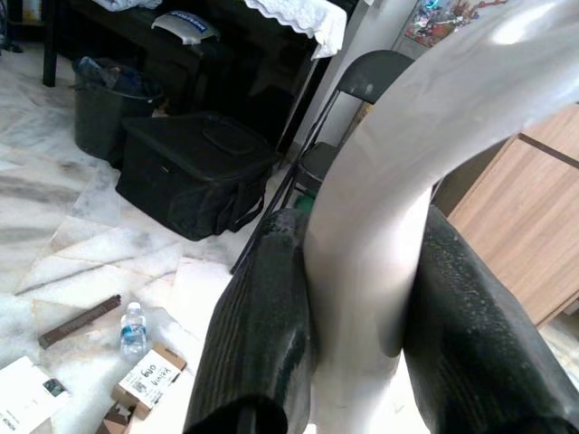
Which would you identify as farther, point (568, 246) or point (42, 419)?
point (568, 246)

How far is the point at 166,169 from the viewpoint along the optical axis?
3.372ft

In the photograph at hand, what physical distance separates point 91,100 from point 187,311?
745mm

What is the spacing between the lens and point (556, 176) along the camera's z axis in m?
1.196

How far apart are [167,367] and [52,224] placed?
0.513 meters

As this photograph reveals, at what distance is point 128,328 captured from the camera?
0.778m

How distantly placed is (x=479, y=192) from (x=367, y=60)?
0.626m

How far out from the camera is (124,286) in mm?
898

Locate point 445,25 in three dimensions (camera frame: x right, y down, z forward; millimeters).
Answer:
(601, -717, 1371)

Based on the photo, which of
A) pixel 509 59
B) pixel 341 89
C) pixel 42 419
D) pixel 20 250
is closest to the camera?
pixel 509 59

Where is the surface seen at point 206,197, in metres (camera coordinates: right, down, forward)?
(-0.237, -0.044, 1.037)

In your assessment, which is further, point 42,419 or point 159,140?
point 159,140

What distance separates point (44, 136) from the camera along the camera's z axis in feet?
3.946

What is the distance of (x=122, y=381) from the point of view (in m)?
0.686

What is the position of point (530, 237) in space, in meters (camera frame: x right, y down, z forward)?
(0.877, 0.089, 1.298)

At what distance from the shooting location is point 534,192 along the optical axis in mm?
1232

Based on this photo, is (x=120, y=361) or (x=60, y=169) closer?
(x=120, y=361)

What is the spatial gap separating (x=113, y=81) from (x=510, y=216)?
143.3 centimetres

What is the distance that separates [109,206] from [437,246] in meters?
1.166

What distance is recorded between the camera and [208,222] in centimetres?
111.8

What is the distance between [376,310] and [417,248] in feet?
0.044

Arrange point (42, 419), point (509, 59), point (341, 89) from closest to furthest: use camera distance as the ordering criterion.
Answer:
point (509, 59), point (42, 419), point (341, 89)

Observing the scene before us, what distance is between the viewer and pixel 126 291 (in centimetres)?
89.0
